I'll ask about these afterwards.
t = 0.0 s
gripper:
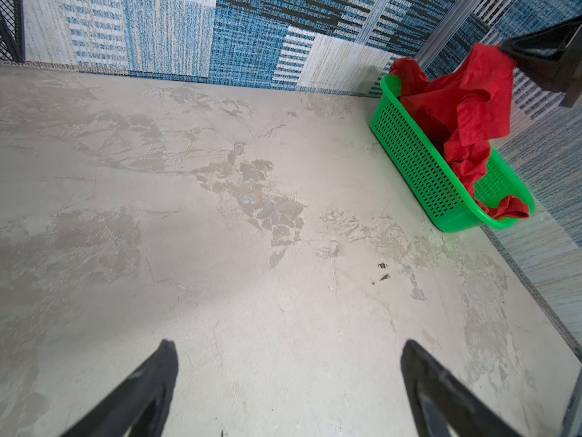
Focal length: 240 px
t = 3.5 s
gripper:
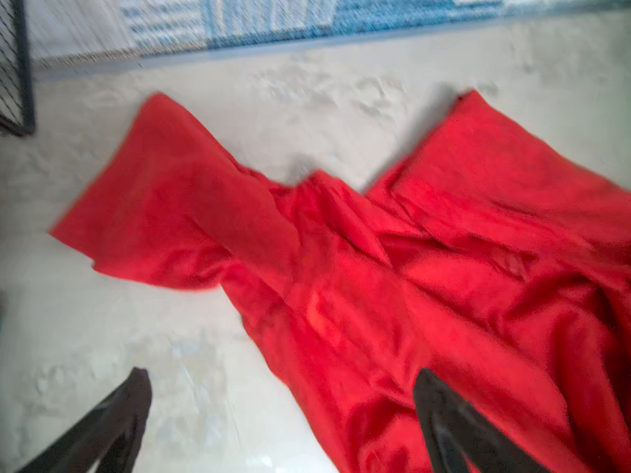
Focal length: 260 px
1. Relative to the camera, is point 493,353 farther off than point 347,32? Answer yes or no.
no
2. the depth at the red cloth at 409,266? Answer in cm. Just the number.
23.5
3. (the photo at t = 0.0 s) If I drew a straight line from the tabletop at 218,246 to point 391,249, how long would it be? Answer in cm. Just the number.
28.8
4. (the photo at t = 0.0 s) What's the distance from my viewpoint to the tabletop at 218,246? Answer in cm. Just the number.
30.5
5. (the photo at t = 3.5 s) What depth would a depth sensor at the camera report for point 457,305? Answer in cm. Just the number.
24.4
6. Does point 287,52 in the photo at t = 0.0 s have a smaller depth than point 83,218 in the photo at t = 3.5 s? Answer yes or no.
no
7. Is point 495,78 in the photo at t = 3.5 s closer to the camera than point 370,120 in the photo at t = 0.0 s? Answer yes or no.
yes
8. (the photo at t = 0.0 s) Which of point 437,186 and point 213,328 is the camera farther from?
point 437,186
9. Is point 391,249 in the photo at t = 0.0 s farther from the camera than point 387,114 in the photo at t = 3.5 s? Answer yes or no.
yes
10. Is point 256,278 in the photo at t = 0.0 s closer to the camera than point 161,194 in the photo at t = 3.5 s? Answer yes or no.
no
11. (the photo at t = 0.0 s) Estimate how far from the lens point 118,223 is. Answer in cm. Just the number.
27.3
